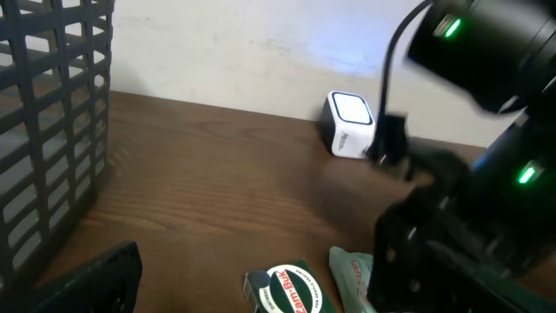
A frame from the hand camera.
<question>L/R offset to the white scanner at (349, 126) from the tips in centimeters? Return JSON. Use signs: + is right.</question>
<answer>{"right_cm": 12.1}</answer>
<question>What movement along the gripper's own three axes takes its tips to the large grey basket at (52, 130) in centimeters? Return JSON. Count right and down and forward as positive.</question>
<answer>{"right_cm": -15.0, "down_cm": -0.6, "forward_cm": 10.3}</answer>
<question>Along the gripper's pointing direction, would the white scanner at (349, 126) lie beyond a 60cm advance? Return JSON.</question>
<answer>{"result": false}</answer>
